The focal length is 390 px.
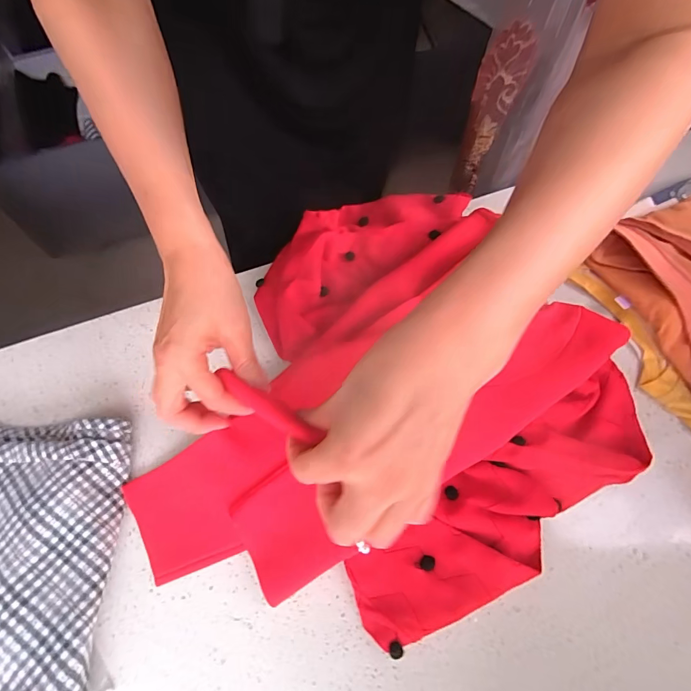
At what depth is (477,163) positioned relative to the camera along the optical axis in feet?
1.771

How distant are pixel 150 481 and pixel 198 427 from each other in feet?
0.417

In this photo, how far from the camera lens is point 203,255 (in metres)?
0.269

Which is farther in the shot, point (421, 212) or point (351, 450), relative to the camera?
point (421, 212)

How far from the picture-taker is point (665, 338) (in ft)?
1.439

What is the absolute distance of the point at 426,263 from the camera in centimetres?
43.3

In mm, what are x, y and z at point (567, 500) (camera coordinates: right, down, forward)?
(203, 144, 362)

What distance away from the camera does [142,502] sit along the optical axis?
356mm

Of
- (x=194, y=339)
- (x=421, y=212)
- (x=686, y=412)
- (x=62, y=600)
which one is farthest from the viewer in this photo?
(x=421, y=212)

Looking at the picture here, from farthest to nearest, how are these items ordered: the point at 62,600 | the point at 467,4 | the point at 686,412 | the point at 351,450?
the point at 467,4 → the point at 686,412 → the point at 62,600 → the point at 351,450

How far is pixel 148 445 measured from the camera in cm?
39.0

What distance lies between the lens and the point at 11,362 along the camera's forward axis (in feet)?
1.421

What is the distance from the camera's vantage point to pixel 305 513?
0.333 metres

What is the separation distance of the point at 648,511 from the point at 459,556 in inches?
7.54

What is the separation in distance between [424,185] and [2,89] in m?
1.435

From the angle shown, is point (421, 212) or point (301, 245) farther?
point (421, 212)

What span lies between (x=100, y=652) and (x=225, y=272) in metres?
0.342

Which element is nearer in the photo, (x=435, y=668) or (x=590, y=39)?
(x=590, y=39)

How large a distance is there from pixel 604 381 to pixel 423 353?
32.4 cm

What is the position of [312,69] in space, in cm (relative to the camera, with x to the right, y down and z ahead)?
(-4.2, -32.8, 48.9)

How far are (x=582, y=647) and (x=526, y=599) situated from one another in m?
0.053

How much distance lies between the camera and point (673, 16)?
0.225 m

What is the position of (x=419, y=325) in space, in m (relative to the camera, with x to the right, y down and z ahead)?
(0.036, -0.009, 0.198)
